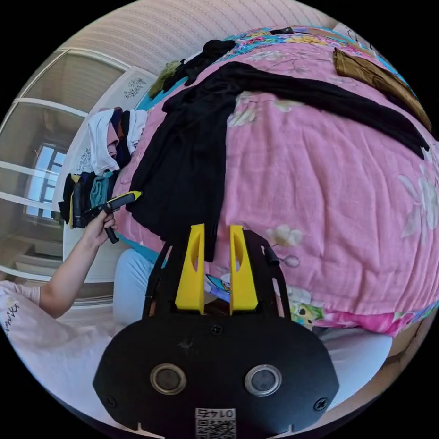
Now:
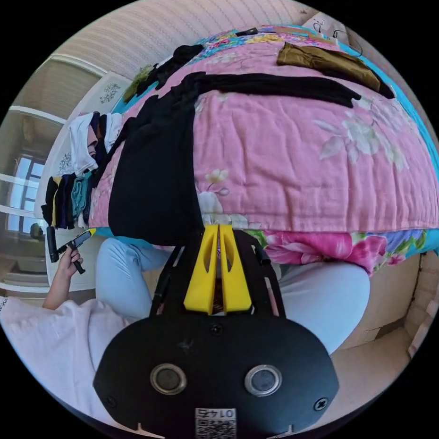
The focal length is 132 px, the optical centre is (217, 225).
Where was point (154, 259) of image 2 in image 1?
hidden
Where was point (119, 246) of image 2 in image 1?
[140, 262]
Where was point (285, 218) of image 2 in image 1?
[352, 301]
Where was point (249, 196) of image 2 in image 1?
[324, 275]
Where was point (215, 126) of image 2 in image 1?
[281, 150]
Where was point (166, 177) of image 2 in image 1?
[206, 214]
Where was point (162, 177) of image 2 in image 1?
[199, 212]
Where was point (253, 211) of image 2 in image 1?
[322, 290]
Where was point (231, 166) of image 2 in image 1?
[307, 226]
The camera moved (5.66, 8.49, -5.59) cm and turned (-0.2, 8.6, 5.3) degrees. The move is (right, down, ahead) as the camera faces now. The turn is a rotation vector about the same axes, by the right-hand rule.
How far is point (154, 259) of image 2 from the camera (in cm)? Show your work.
Match in image 1: hidden, so can't triangulate
Estimated depth: about 54.8 cm
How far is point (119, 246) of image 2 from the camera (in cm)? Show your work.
Match in image 1: (140, 262)
Lens distortion: too large to triangulate
Estimated depth: about 42.6 cm
